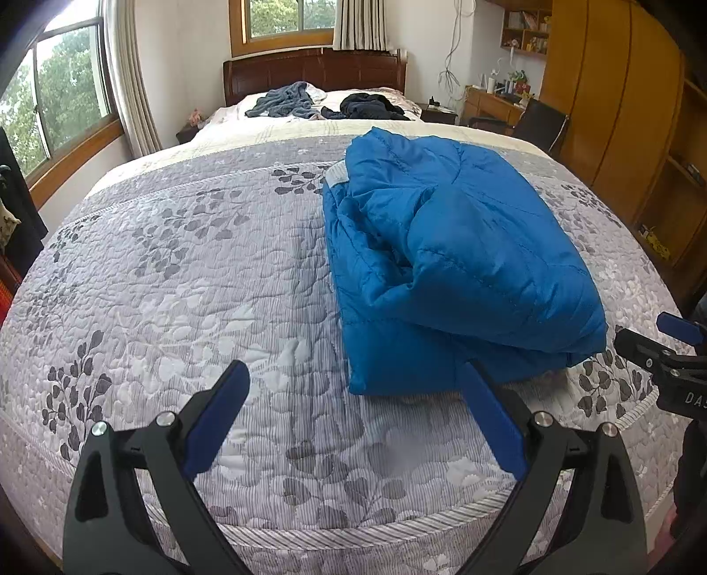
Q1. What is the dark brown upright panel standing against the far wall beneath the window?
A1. A headboard

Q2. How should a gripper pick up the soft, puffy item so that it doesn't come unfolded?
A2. Grip several layers together, lift slowly

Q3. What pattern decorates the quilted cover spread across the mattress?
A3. It has a pattern of leafy sprigs.

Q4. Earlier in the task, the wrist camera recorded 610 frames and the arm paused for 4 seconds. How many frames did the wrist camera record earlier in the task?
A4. The wrist camera recorded 610 frames.

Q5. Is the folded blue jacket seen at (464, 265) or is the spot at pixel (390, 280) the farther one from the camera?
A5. the spot at pixel (390, 280)

